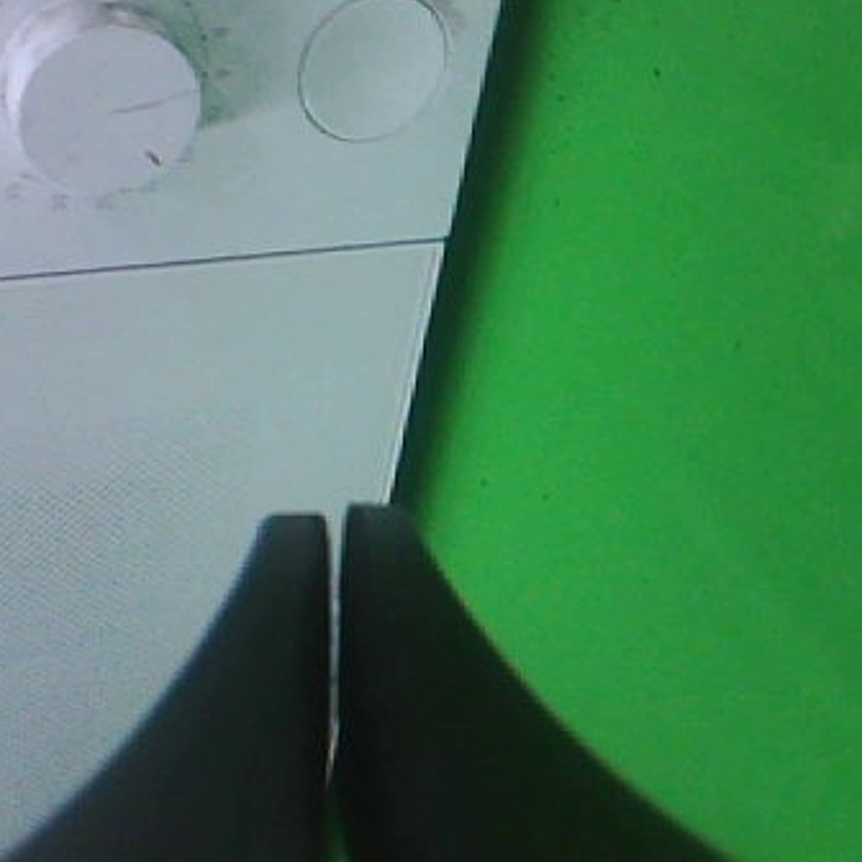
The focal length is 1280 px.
| the round button at <373, 62> - width | 0.035 meters |
